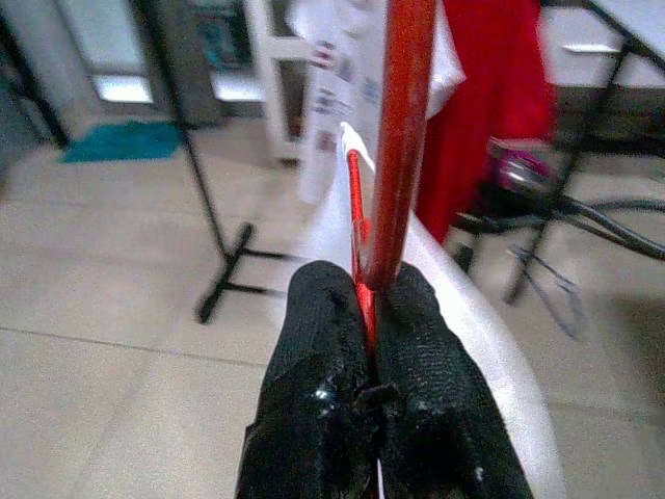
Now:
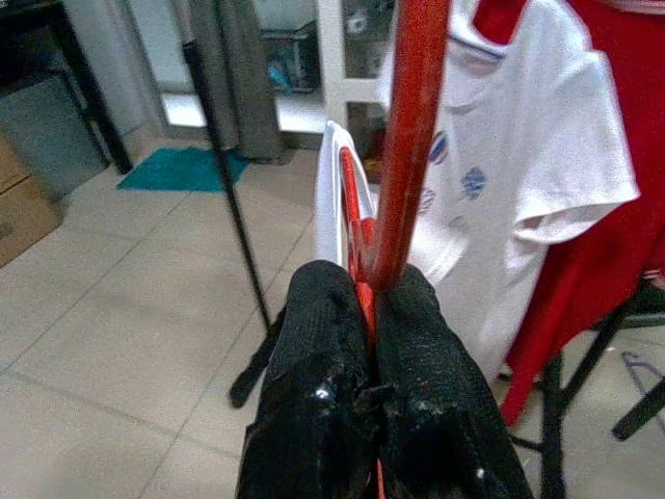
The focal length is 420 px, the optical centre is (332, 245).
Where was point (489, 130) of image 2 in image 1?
[377, 46]
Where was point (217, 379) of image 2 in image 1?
[183, 305]
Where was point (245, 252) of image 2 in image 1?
[199, 183]
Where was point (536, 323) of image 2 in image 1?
[427, 196]
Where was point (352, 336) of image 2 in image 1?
on the gripper
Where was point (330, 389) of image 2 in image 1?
on the gripper
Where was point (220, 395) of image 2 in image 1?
[187, 316]
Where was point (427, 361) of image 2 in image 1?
on the gripper
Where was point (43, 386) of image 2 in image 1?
[15, 330]
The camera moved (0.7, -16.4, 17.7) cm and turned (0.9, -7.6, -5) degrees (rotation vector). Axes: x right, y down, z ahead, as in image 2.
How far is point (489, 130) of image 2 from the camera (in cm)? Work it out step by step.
In image 1: (377, 46)
Lens distortion: small
Corrected for the turn = (377, 46) rotated by (-0.9, 7.6, 5) degrees = (451, 56)
Parallax in y = 56 - 130 = -74 px
Pixels from centre = 56 - 245 = -189 px
Depth = (focal length * move down - pixels from centre * move ahead) / parallax = (420 * (-16.4) - (-189) * 17.7) / (-74) = (-6888 - (-3345.3)) / (-74) = -3542.7 / (-74) = 47.9 cm
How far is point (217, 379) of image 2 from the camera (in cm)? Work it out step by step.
In image 1: (183, 305)
Lens distortion: small
Corrected for the turn = (183, 305) rotated by (-0.9, 7.6, 5) degrees = (238, 299)
Parallax in y = 299 - 379 = -80 px
Pixels from centre = 299 - 245 = 54 px
Depth = (focal length * move down - pixels from centre * move ahead) / parallax = (420 * (-16.4) - 54 * 17.7) / (-80) = (-6888 - 955.8) / (-80) = -7843.8 / (-80) = 98.0 cm
